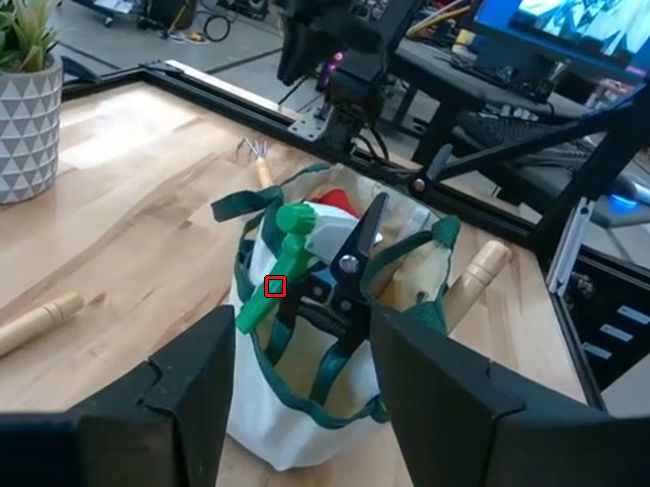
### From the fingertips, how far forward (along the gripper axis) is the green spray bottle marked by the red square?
10.9cm.

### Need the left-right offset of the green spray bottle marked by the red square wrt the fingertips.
0.5cm to the left.

